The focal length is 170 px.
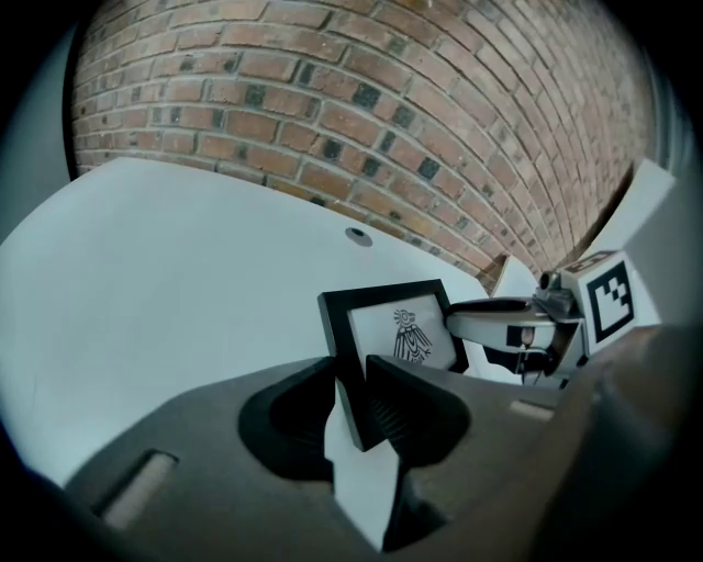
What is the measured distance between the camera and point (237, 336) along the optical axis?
0.118 m

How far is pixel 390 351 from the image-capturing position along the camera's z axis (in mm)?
121

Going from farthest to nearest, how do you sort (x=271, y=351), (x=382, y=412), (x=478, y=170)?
(x=478, y=170)
(x=271, y=351)
(x=382, y=412)

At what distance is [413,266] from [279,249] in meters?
0.262

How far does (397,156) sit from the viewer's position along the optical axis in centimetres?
28.2

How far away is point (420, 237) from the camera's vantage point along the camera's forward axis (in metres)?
0.424

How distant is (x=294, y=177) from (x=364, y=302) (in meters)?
0.315

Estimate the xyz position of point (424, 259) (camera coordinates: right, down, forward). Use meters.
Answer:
(0.181, -0.045, 0.389)

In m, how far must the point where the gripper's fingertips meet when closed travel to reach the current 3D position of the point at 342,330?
0.022

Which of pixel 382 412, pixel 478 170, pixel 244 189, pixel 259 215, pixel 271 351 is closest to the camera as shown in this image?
pixel 382 412

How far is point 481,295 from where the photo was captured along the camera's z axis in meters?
0.429

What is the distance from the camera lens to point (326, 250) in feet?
0.799

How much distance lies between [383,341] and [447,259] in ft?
1.551

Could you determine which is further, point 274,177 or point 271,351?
point 274,177

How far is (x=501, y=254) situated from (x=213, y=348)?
2.482 feet

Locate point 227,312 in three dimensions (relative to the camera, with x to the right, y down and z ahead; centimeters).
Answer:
(-11.0, 3.1, 12.6)

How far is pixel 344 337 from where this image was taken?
0.363 feet

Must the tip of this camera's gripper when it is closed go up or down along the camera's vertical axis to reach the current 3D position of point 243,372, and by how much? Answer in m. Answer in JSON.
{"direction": "down", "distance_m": 0.019}

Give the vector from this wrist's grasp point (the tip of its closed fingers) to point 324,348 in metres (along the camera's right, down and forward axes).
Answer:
(-0.033, 0.013, 0.037)

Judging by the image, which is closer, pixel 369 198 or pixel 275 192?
pixel 275 192

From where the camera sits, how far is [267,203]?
0.855ft

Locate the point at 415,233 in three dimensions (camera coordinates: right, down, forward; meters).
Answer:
(0.170, -0.118, 0.413)

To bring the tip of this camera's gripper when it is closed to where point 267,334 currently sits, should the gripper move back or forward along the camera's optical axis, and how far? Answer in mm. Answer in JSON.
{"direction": "forward", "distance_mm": 22}

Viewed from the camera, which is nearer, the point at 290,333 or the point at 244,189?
the point at 290,333

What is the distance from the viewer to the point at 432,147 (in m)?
0.264

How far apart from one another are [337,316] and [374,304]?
3.1cm

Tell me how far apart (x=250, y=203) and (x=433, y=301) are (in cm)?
30.4
